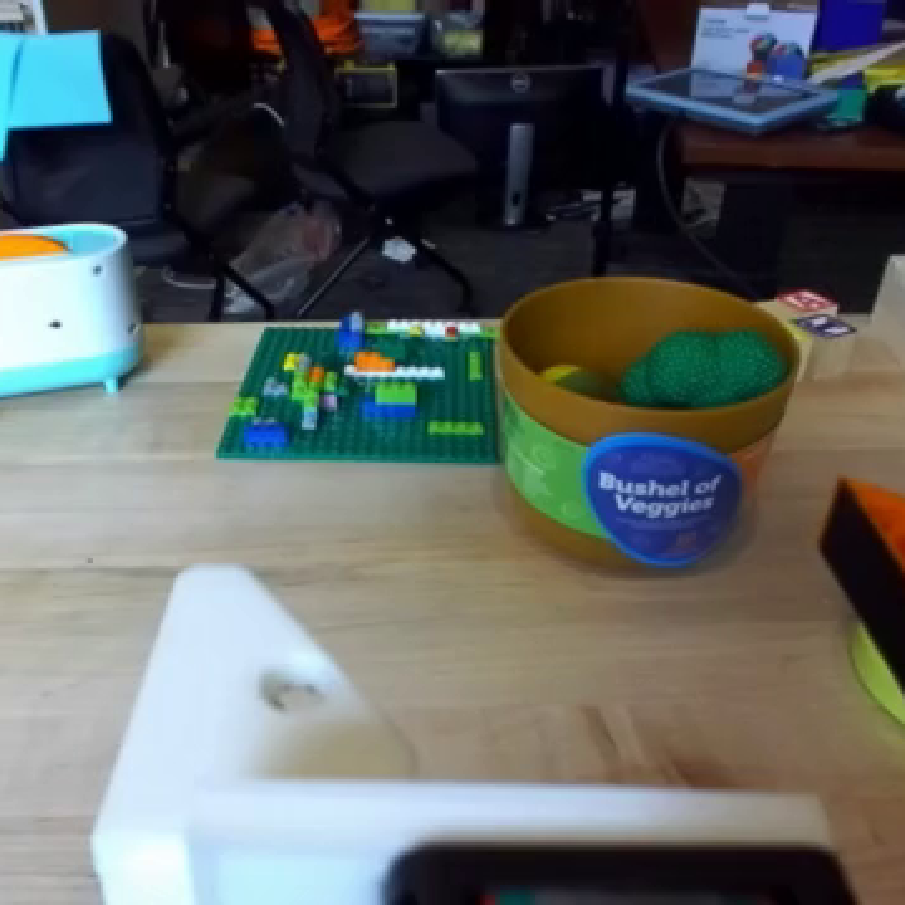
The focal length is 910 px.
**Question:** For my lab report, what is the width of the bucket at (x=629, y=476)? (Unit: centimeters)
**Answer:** About 12.2 centimetres

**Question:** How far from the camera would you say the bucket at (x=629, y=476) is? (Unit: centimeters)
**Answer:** About 40.4 centimetres

